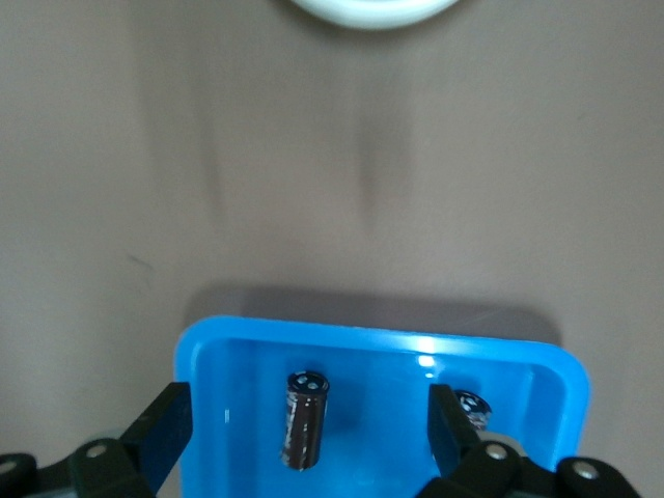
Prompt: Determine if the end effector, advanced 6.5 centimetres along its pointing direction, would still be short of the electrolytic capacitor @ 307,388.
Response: Yes.

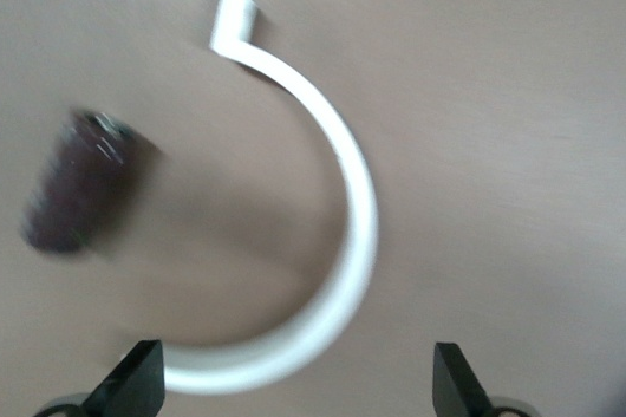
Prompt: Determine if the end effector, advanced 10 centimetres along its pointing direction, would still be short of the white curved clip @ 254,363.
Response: No.

